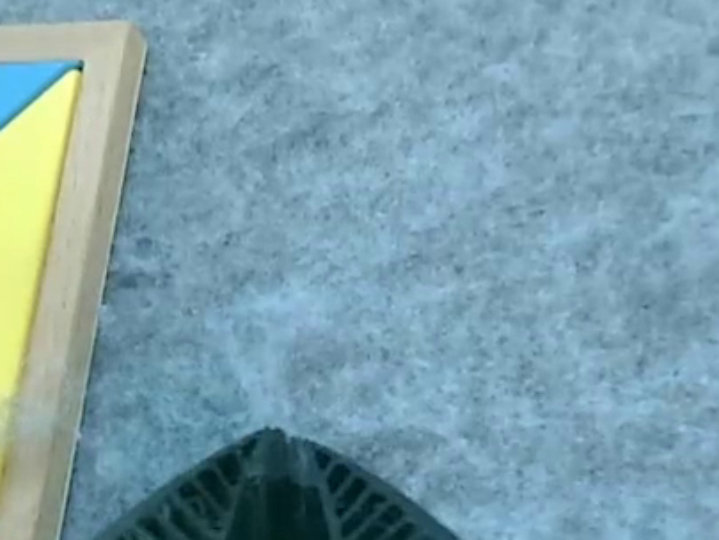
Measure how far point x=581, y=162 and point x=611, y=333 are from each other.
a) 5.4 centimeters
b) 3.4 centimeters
b
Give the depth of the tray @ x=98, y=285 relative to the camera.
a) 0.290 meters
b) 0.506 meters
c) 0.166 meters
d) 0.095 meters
c
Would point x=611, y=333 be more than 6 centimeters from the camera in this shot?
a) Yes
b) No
a
